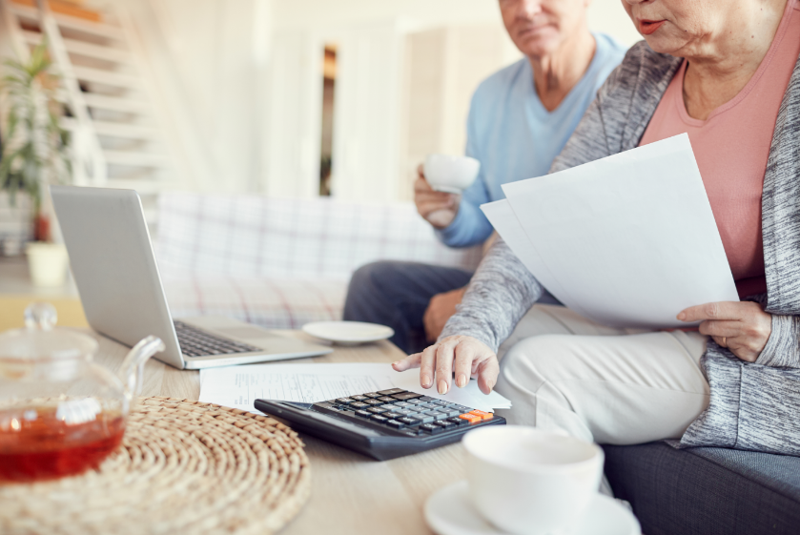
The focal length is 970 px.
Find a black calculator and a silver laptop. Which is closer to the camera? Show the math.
Black calculator: pixel (382, 421), depth ≈ 76.8 cm
Silver laptop: pixel (141, 287), depth ≈ 96.0 cm
Depths: 76.8 < 96.0
Answer: black calculator
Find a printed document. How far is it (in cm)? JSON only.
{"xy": [323, 385], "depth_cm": 92.4}
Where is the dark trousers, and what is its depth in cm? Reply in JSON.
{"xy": [400, 297], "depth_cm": 165.7}
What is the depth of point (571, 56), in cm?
145.5
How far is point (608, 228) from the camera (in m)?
0.910
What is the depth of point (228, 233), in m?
2.278
